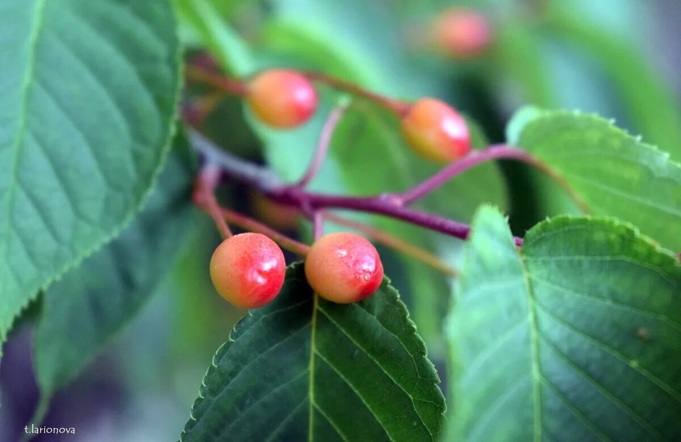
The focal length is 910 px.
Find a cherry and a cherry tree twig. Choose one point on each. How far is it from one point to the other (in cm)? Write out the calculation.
Cherry: pixel (343, 267), depth ~ 10.3 cm
Cherry tree twig: pixel (317, 198), depth ~ 12.2 cm
Gap in the image plane ~ 0.9 cm
Depth gap = 12.2 - 10.3 = 1.9 cm
Distance = sqrt(gap in the image plane**2 + depth gap**2) = sqrt(0.9**2 + 1.9**2) = 2.1 cm
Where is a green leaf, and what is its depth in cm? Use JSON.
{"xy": [114, 280], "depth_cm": 14.0}
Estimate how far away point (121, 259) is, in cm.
14.0
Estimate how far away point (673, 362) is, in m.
0.100
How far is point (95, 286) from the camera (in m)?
0.139
